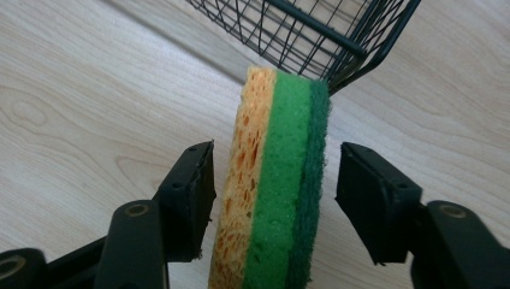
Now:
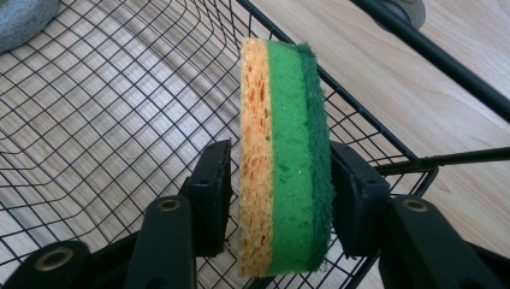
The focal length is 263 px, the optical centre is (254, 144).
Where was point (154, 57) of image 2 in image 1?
out of view
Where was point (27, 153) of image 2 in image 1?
out of view
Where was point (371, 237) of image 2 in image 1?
on the gripper
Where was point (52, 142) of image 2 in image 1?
out of view
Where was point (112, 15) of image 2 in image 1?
out of view
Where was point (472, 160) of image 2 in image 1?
on the gripper
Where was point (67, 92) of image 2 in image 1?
out of view
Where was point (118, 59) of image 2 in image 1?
out of view
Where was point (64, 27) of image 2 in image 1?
out of view
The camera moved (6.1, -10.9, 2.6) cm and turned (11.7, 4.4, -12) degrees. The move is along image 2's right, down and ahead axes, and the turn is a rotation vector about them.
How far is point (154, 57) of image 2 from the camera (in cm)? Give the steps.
In image 1: out of view, so can't triangulate
Estimated depth: about 18.4 cm
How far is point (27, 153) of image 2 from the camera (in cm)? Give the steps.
In image 1: out of view, so can't triangulate
Estimated depth: about 16.1 cm
